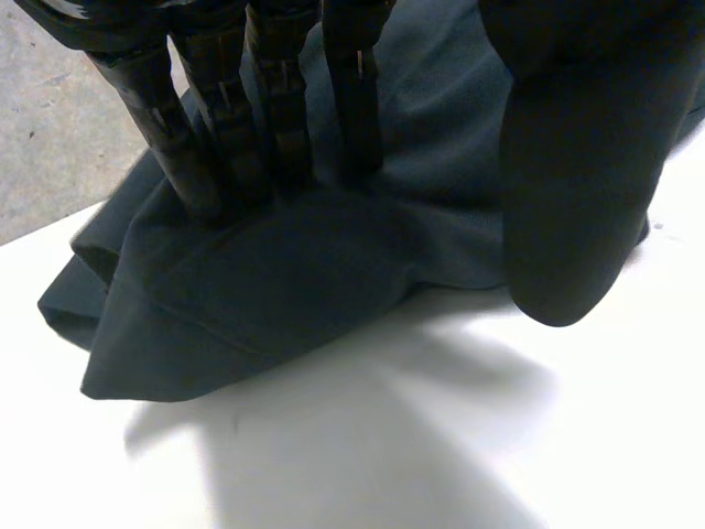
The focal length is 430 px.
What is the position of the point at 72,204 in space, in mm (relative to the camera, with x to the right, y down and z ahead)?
(-357, -81, 545)

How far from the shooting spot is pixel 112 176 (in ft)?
1.828

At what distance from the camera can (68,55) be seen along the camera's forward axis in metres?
0.498

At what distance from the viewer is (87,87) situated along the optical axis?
516mm

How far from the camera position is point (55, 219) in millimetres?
540

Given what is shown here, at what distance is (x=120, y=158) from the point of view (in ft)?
1.822

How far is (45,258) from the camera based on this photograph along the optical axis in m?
0.394

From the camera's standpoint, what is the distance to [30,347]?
239 mm

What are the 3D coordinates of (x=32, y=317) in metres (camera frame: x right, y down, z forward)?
(-0.205, 0.032, 0.274)

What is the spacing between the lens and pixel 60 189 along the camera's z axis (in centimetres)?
53.3

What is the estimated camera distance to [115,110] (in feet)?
1.761
